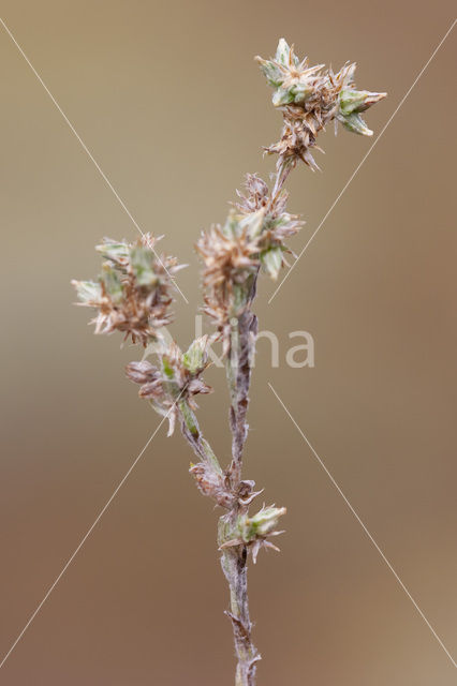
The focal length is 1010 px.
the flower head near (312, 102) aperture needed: 0.010 metres
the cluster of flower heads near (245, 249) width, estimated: 0.006 metres
